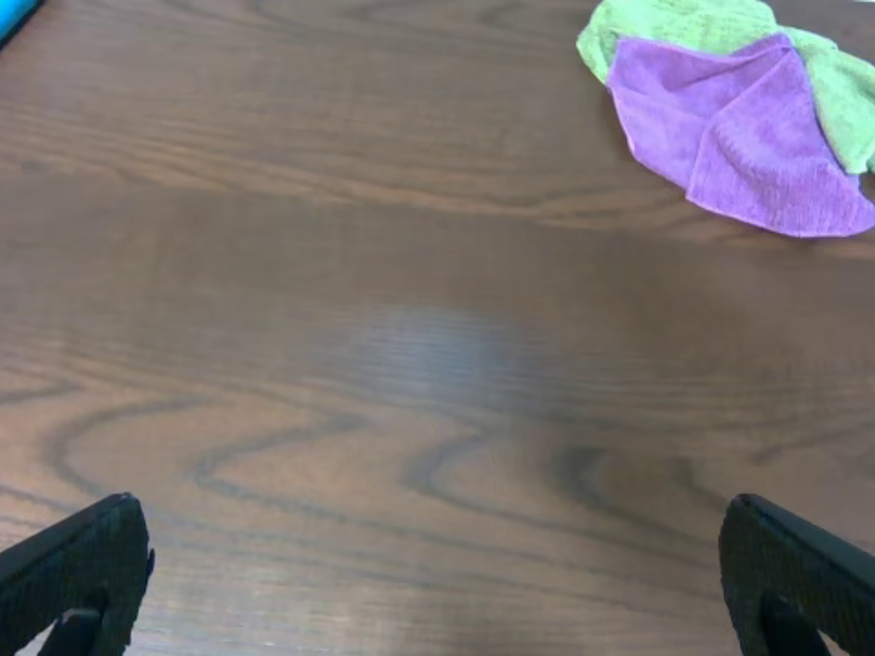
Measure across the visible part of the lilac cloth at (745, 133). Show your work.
Actual span ≈ 13.0 cm
Edge pixels: (665, 176), (812, 98)
Apparent span = √((812 - 665)² + (176 - 98)²) = 166 px
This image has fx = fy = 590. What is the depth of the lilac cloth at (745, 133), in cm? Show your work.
Depth = focal length · actual span / apparent span = 590 · 13.0 / 166 = 46.2 cm
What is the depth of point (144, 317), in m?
0.42
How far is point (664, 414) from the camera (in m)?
0.40
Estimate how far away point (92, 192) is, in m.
0.48
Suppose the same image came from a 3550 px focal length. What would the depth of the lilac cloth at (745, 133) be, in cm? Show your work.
Depth = focal length · actual span / apparent span = 3550 · 13.0 / 166 = 278.0 cm
